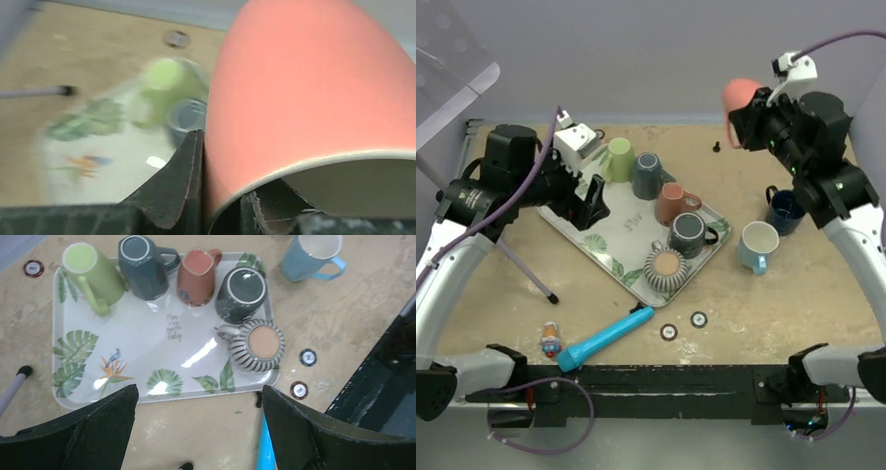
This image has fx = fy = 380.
Q1. Pixel (315, 102) and pixel (212, 42): which of them is farther from the lens?
A1. Pixel (212, 42).

Q2. Pixel (118, 185) and the pink mug located at (323, 86): which of them is farther from the lens?
A2. Pixel (118, 185).

Q3. Pixel (331, 0) and pixel (272, 195): which of them is farther from the lens?
A3. Pixel (331, 0).

Q4. Pixel (389, 67) and pixel (2, 197): which of them is farther from the lens?
A4. Pixel (2, 197).

Q5. I need the actual distance from pixel (272, 195) to the pink mug located at (323, 86), not the on-screen one.
A5. 30 mm.

